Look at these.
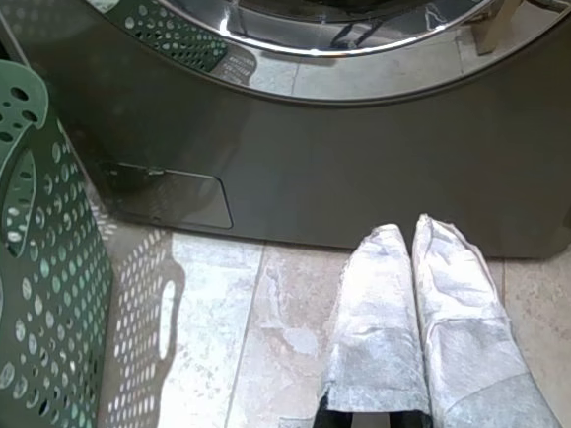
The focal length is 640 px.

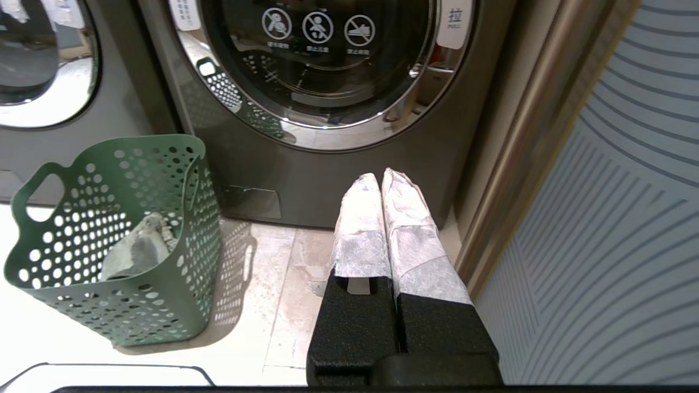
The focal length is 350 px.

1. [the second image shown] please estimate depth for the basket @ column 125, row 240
0.821 m
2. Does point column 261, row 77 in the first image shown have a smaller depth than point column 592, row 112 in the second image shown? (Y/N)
N
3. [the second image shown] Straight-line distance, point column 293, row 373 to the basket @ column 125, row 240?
0.491 m
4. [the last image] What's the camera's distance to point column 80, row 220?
0.729 m
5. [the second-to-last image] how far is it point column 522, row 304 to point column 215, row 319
0.404 m
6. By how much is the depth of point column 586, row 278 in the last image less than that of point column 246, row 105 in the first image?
0.372 m
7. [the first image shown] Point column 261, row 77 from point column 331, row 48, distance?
0.078 m
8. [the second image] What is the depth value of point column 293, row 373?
0.742 m
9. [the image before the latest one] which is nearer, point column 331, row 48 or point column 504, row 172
point column 331, row 48
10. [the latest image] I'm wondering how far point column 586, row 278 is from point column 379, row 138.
0.522 m
